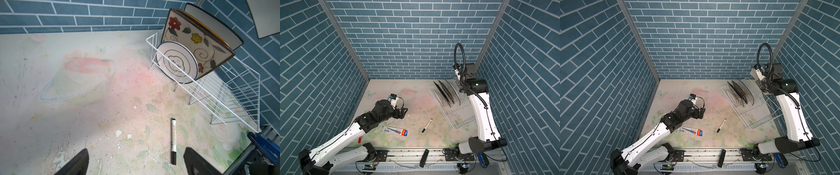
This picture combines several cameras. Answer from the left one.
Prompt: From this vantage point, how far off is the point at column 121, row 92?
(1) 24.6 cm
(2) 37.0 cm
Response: 2

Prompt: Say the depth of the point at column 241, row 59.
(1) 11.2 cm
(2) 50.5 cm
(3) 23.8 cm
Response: 2

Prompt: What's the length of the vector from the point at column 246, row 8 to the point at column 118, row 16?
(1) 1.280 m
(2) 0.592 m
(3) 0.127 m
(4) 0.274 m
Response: 2

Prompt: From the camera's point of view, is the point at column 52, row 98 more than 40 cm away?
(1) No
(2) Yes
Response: 1

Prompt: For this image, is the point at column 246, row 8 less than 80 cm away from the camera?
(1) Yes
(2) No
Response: 1

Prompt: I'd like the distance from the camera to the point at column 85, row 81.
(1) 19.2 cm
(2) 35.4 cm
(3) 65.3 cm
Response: 2

